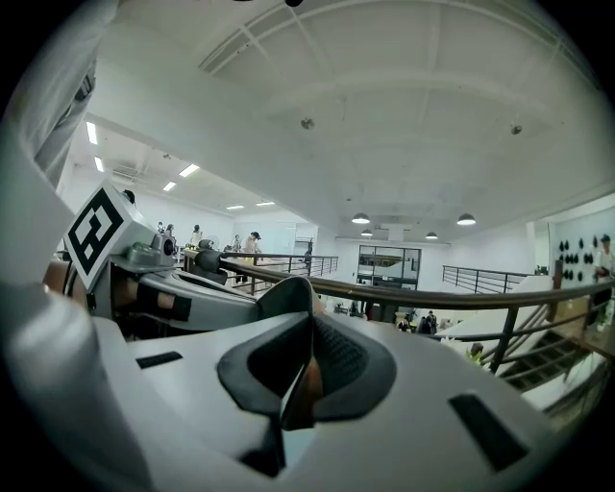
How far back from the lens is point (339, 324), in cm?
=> 8.5 cm
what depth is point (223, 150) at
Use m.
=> 1.736 m
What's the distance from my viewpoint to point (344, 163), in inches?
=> 122.8 in
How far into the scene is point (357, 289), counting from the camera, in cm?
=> 66.5 cm
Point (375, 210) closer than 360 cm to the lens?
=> Nope
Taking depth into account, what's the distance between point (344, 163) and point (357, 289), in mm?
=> 3254 mm
